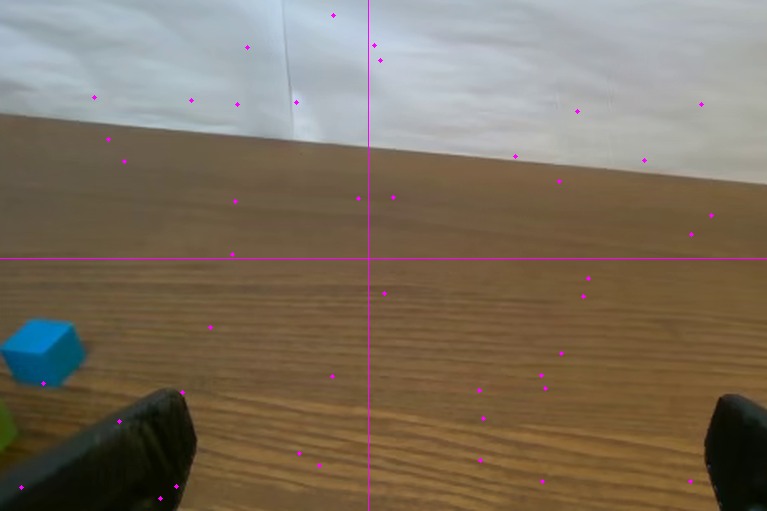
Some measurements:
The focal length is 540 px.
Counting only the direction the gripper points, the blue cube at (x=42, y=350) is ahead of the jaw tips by 6.4 in.
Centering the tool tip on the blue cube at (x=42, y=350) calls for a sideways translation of 9.0 in to the left.
